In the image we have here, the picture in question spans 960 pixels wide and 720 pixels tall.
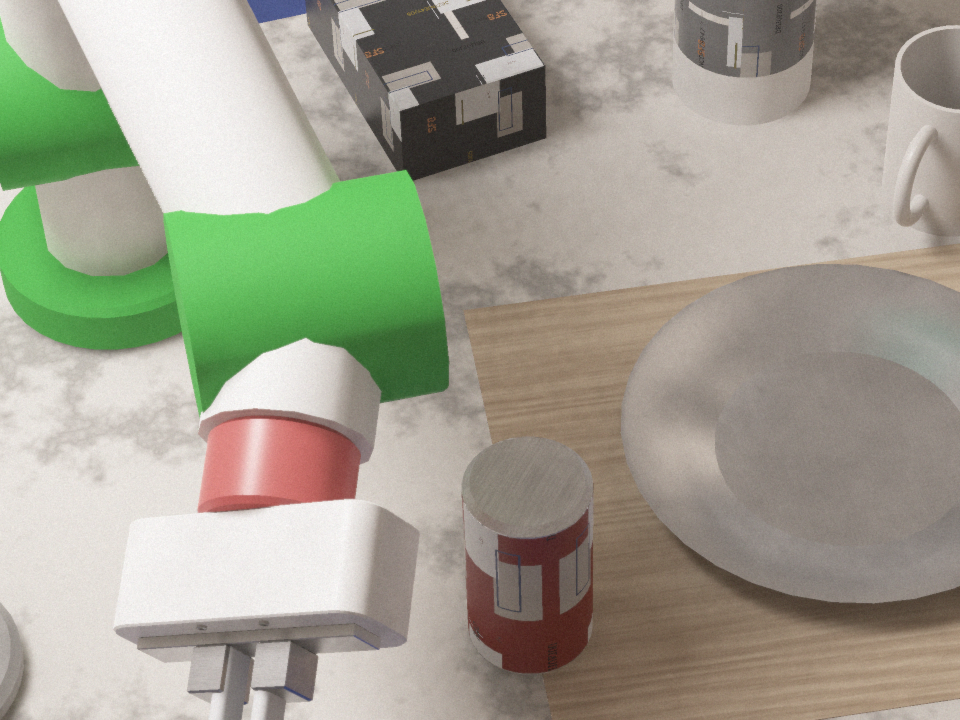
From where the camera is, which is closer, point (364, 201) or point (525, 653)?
point (364, 201)

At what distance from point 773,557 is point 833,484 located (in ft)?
0.226

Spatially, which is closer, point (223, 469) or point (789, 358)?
point (223, 469)

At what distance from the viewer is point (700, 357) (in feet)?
5.184

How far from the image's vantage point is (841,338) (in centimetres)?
159.6

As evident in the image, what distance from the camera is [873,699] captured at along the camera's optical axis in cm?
143.2

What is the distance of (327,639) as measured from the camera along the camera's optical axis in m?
1.216

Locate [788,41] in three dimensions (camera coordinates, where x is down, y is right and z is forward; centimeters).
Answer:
(-19.5, 18.9, 168.8)

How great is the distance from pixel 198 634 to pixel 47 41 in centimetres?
37.9

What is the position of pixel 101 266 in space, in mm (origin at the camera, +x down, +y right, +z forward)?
(-54, -219, 1601)

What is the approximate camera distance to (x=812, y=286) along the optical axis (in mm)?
1608

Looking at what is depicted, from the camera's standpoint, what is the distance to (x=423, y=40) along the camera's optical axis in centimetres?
169.9

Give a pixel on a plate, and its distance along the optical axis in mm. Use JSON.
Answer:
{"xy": [808, 431], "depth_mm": 1552}

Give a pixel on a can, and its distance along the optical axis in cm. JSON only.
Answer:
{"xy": [528, 554], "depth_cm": 136.9}

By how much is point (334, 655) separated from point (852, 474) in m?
0.306

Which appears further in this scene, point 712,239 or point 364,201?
point 712,239

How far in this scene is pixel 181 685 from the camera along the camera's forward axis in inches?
57.12

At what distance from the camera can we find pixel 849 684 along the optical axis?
1.439 m

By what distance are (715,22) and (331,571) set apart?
23.36 inches
